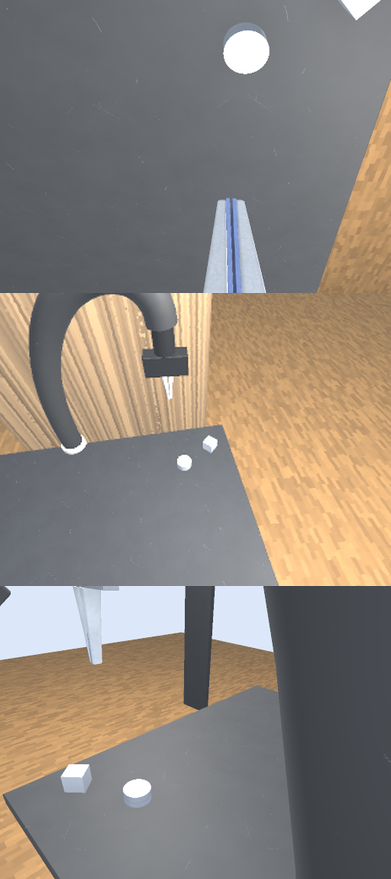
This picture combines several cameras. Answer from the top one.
Input: hey which is further back, the surface at column 29, row 80 or the cylinder at column 245, row 48
Output: the surface at column 29, row 80
Input: I wonder if the surface at column 68, row 233 is further away from the camera than the surface at column 316, row 32.
Output: yes
Input: Which one's further back, the surface at column 104, row 22 or the surface at column 218, row 190?
Output: the surface at column 218, row 190
Input: closer to camera: the surface at column 282, row 194 or the surface at column 13, row 36?
Output: the surface at column 13, row 36
